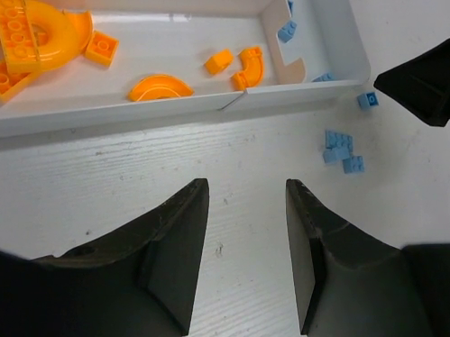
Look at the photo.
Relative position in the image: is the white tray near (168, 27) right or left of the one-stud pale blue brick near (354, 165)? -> left
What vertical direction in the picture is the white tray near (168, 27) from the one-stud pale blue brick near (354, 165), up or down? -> up
